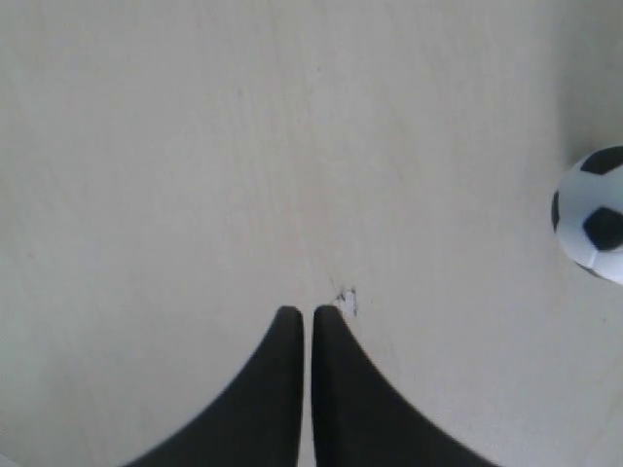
**The soccer ball seen at (587, 203) right of the gripper?**
yes

**Give the vertical distance between the gripper's pointing direction and the soccer ball seen at (587, 203) in the hand-mounted camera view.**
up: 0.034 meters

